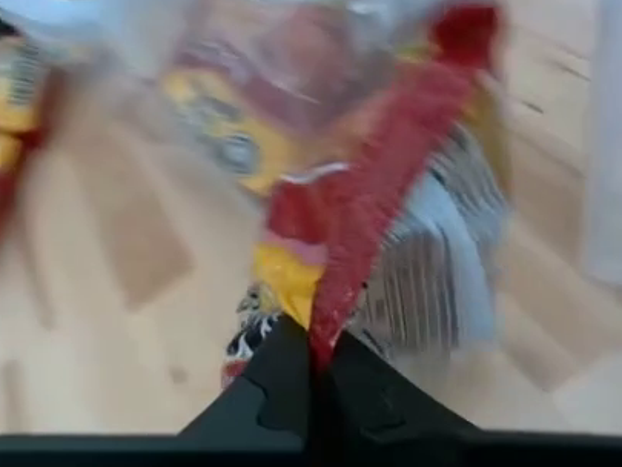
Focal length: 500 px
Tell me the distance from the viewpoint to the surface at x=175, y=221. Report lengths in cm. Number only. 29.0
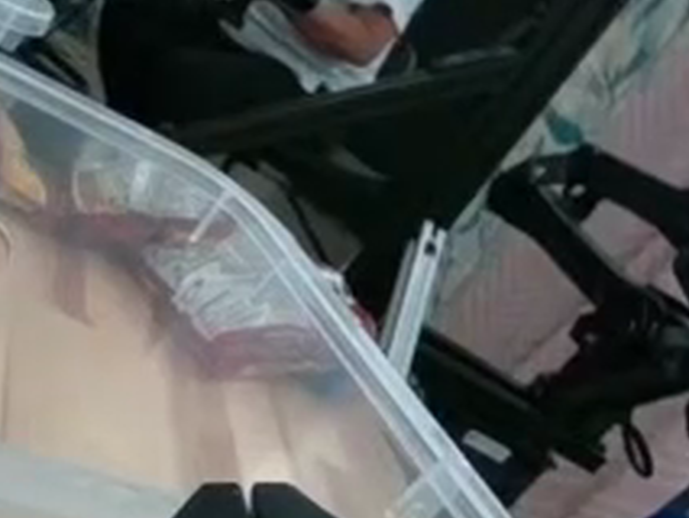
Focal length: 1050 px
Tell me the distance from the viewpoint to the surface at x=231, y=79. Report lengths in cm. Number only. 237.4
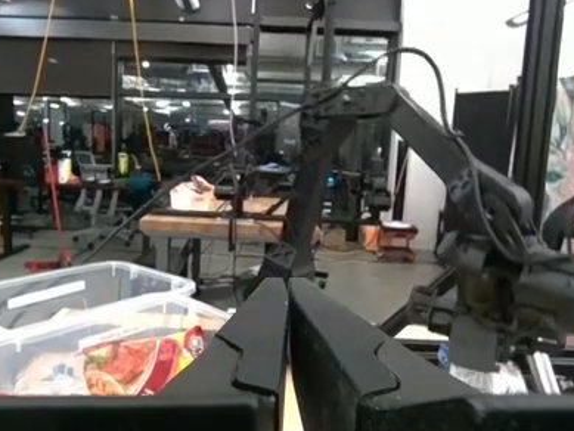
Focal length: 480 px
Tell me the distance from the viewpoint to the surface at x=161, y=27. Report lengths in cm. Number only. 448.0
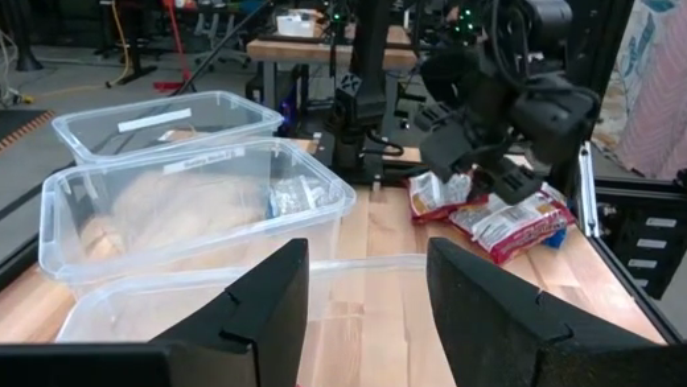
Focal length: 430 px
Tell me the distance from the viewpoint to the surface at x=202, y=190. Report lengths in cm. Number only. 54.4
